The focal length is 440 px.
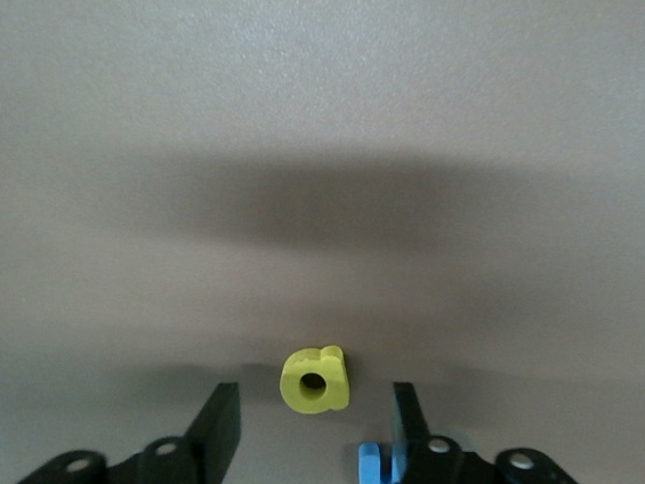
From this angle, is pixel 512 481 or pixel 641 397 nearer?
pixel 512 481

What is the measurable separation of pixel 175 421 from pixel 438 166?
0.144m

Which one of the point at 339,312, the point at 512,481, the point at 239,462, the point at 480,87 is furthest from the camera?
the point at 239,462

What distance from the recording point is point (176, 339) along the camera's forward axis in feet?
0.561

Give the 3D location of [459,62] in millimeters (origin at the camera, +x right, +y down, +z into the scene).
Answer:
(44, -58, 140)

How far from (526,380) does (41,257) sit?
190mm

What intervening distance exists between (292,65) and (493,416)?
0.509 feet

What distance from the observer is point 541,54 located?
139mm

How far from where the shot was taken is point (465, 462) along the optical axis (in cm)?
11.1

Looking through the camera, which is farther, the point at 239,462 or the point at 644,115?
the point at 239,462

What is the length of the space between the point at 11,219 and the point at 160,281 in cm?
5.5

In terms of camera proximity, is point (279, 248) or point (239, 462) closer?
point (279, 248)

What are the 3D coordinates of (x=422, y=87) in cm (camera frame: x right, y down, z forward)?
(3.3, -5.1, 14.3)

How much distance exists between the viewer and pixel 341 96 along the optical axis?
0.144 metres

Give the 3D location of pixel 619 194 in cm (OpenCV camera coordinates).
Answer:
(10.5, -1.7, 15.1)

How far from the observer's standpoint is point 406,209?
0.155m

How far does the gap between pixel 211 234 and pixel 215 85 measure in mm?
51

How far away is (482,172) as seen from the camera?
150mm

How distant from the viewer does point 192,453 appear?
0.383ft

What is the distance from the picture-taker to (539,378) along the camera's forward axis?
0.173 meters

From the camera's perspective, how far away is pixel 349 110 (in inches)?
5.73

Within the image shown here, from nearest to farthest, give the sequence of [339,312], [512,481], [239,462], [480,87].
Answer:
[512,481], [480,87], [339,312], [239,462]
